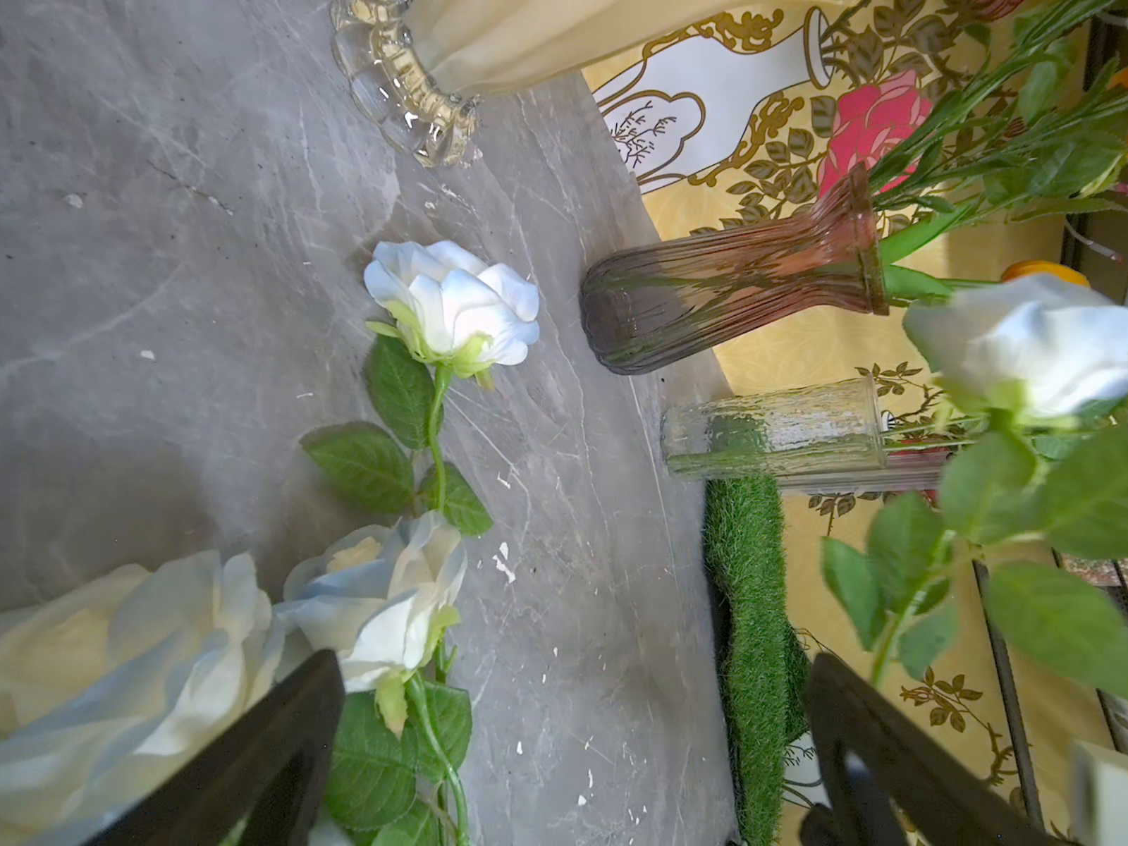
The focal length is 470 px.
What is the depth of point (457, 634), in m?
0.259
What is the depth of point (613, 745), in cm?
36.1
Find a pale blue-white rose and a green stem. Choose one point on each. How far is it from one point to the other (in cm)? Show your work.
Pale blue-white rose: at (461, 307), depth ~ 21.9 cm
Green stem: at (457, 782), depth ~ 20.7 cm
Gap across the image ~ 19.8 cm
Depth gap = 21.9 - 20.7 = 1.2 cm
Total distance = sqrt(gap across the image**2 + depth gap**2) = sqrt(19.8**2 + 1.2**2) = 19.8 cm
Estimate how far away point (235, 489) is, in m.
0.183
